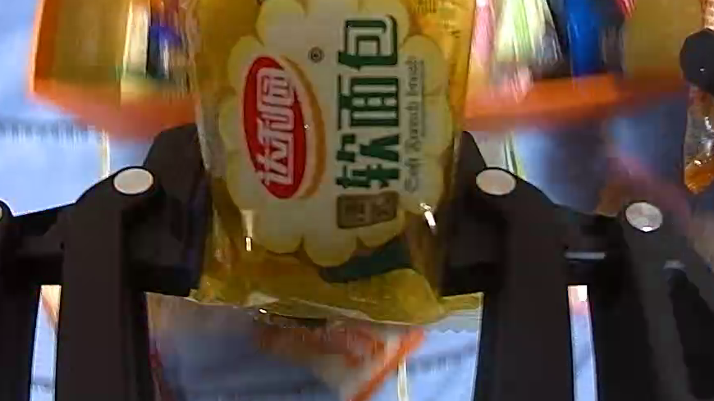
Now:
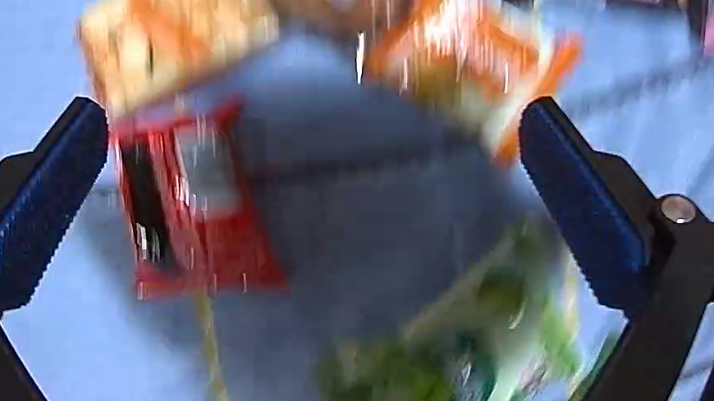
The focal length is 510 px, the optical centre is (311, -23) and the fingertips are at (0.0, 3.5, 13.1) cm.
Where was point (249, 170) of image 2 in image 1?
[171, 388]
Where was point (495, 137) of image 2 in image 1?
[348, 394]
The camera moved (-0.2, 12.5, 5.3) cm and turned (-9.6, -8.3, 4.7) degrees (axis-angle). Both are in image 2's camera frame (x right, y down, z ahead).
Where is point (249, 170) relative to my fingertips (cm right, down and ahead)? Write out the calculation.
Same point in image 1: (171, 388)
Lens distortion: too large to triangulate
Depth by eye ≈ 21.0 cm
Right of the camera ≈ -2.7 cm
Down from the camera ≈ 8.4 cm
Offset = (right, down, depth) − fingertips = (-2.7, 8.4, 21.0) − (0.0, 3.5, 13.1) = (-2.7, 4.9, 7.9) cm
Between the fingers? no
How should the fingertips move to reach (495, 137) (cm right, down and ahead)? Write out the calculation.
Same point in image 1: (348, 394)
Lens distortion: too large to triangulate
Depth by eye ≈ 18.3 cm
Right of the camera ≈ 7.2 cm
Down from the camera ≈ 6.2 cm
Offset = (right, down, depth) − fingertips = (7.2, 6.2, 18.3) − (0.0, 3.5, 13.1) = (7.2, 2.7, 5.2) cm
Between the fingers? no
